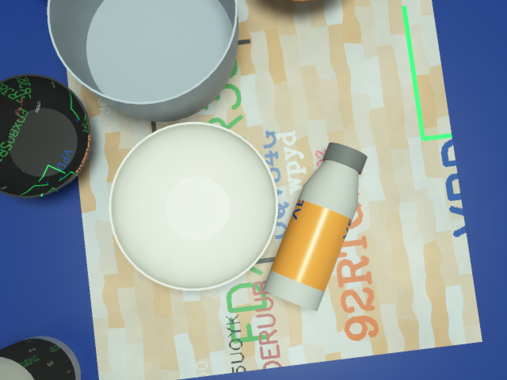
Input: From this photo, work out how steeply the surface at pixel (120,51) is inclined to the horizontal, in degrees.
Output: 0
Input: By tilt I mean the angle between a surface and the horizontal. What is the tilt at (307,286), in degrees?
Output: 19
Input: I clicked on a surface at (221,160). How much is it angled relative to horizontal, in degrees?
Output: 36
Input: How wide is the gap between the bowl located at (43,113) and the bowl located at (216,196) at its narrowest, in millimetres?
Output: 25
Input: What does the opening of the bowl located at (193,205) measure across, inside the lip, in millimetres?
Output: 116
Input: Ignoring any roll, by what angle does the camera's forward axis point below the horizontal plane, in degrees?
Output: 86
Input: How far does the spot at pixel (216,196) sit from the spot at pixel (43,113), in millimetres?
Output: 147
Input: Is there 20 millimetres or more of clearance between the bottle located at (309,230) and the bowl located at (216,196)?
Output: No.
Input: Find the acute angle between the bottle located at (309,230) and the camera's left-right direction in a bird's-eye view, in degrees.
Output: 68
